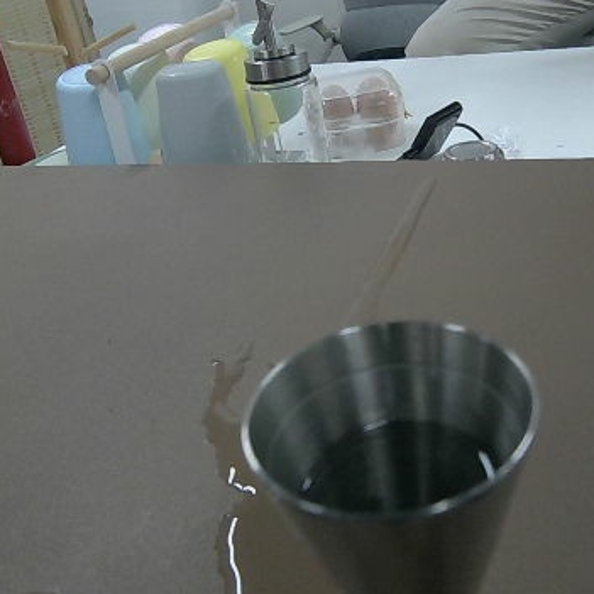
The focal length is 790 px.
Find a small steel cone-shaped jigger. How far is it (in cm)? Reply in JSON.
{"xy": [408, 569], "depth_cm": 12.3}
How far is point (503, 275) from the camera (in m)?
0.388
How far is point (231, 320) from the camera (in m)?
0.385
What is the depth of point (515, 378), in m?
0.131
